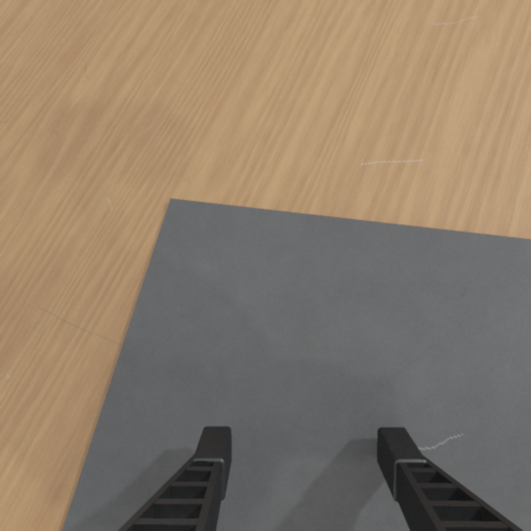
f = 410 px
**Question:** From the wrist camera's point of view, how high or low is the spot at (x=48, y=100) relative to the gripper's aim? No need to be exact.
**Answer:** 0.14 m up in the wrist view.

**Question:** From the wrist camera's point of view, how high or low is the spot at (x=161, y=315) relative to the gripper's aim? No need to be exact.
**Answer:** 0.04 m up in the wrist view.

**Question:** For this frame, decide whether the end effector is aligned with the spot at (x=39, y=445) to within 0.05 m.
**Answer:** no

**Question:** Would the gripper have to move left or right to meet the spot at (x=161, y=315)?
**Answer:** That's left.

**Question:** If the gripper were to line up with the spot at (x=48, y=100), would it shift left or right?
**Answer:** Hmm, left.

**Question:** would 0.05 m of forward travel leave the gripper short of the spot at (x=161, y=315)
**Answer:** no

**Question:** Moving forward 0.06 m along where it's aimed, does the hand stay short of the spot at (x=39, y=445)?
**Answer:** no

